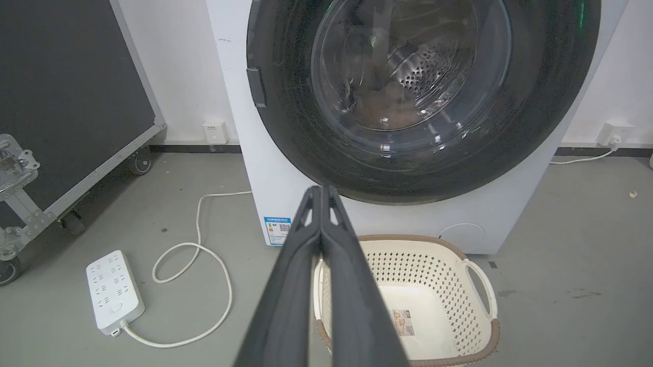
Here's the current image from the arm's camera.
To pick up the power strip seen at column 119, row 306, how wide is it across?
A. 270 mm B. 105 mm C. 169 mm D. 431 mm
B
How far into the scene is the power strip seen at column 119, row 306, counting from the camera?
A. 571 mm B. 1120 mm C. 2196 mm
A
